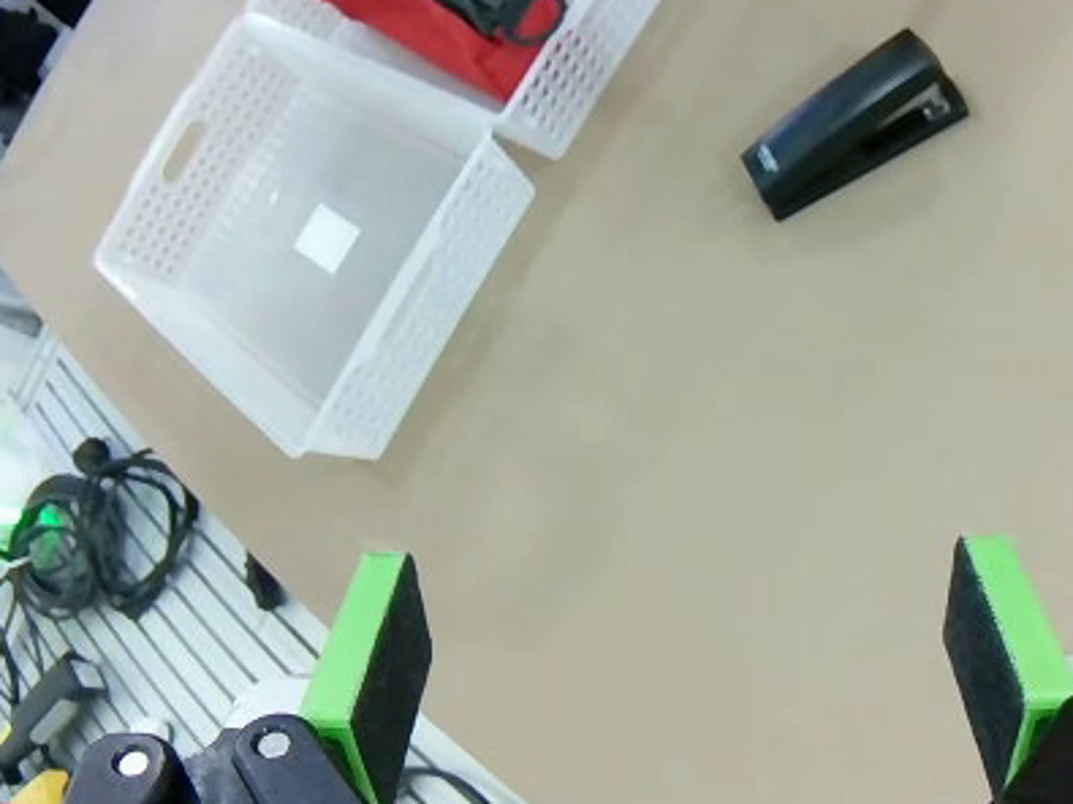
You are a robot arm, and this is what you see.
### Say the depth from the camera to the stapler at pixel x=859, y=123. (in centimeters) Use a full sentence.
In this image, the depth of the stapler at pixel x=859, y=123 is roughly 47.9 cm.

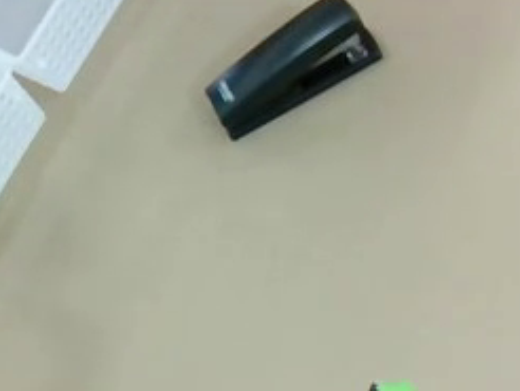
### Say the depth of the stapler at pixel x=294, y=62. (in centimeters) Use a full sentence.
In this image, the depth of the stapler at pixel x=294, y=62 is roughly 47.9 cm.

